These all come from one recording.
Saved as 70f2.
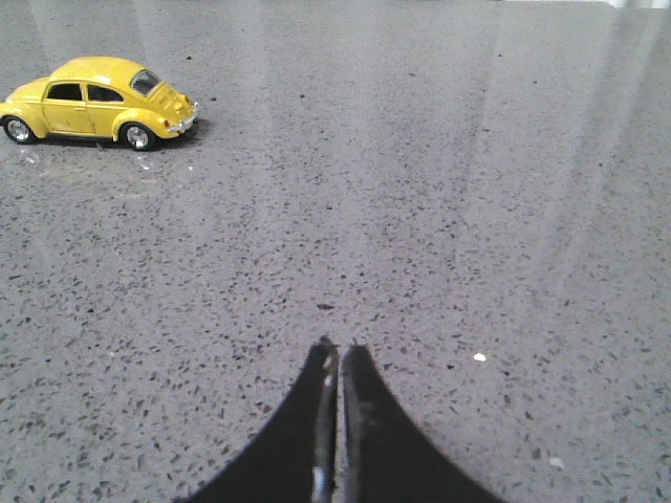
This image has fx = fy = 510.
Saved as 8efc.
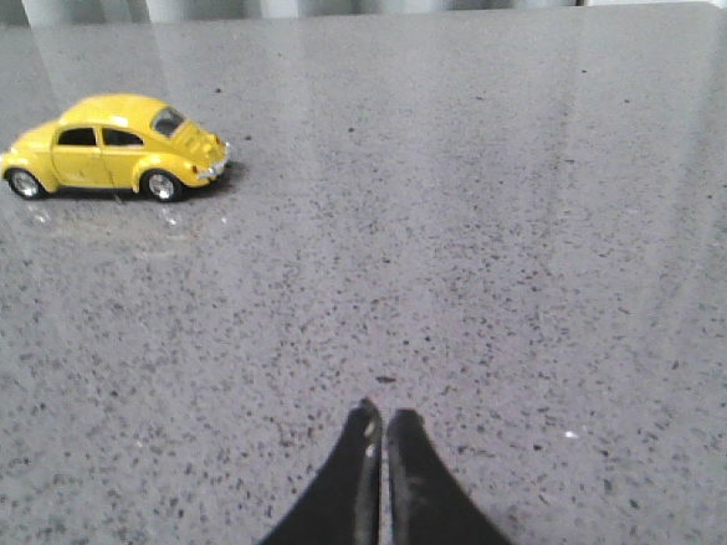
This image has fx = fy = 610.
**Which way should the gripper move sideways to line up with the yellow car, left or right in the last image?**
left

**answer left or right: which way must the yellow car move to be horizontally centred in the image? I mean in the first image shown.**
right

